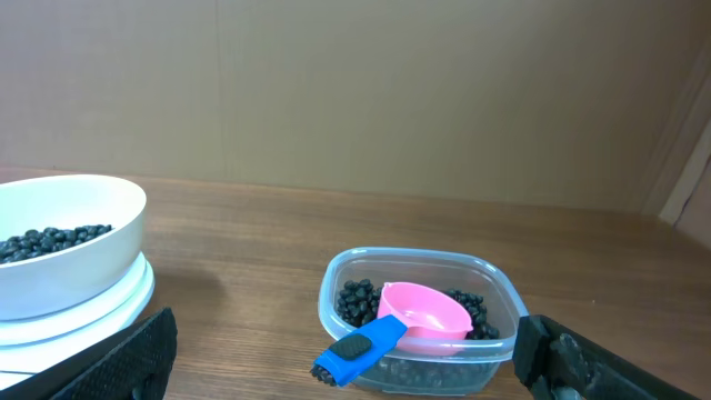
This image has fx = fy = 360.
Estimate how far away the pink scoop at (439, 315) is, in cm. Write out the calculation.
Real size ≈ 7.7 cm
Opposite edges: (380, 304), (471, 321)
Size in the image = √((471 - 380)² + (321 - 304)²) = 93 px
Distance = focal length · real size / size in the image = 360 · 7.7 / 93 = 29.8 cm
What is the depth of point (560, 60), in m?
0.54
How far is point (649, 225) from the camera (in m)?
0.60
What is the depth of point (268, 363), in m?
0.30
